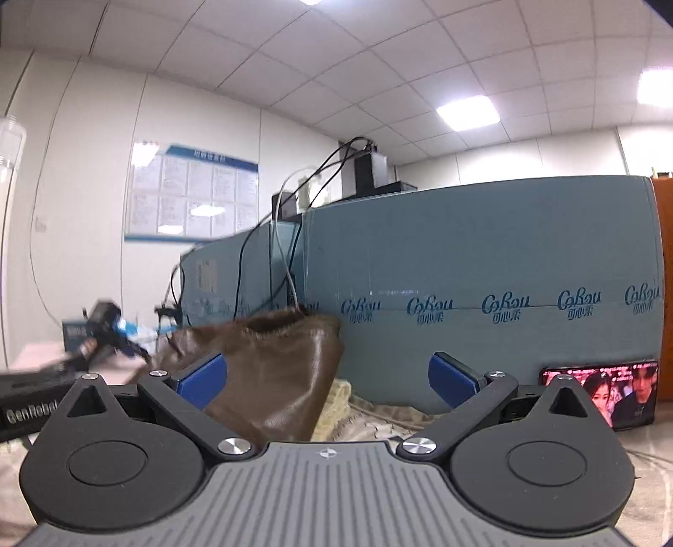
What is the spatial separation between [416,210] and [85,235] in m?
2.086

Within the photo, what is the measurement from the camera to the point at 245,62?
1984 mm

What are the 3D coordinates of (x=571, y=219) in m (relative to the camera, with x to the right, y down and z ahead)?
(0.257, -0.063, 0.252)

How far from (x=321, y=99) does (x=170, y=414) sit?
309.7 centimetres

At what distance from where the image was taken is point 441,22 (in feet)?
4.938

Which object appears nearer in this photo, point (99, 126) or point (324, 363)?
point (324, 363)

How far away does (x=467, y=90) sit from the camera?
232.0 cm

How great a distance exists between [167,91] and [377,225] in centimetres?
254.8

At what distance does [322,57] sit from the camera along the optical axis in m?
2.002

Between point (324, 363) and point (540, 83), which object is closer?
point (324, 363)

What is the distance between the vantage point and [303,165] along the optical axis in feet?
10.179

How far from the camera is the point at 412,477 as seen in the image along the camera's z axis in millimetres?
46

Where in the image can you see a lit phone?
(602,391)

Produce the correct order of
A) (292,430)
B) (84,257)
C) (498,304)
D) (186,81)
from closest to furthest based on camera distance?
(292,430) < (498,304) < (84,257) < (186,81)

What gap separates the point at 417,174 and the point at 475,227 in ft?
13.647

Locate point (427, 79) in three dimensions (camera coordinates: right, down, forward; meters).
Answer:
(0.880, -1.752, 2.252)

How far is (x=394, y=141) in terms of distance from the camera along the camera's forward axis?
11.661 ft

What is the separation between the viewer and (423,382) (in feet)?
1.103
